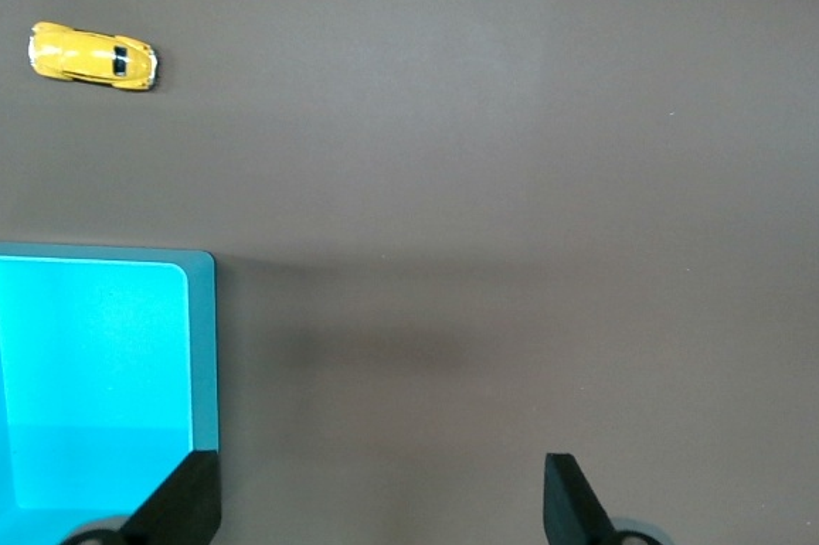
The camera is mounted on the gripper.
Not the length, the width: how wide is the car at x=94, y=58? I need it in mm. ~43 millimeters.
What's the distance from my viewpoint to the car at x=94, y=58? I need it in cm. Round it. ~49 centimeters.
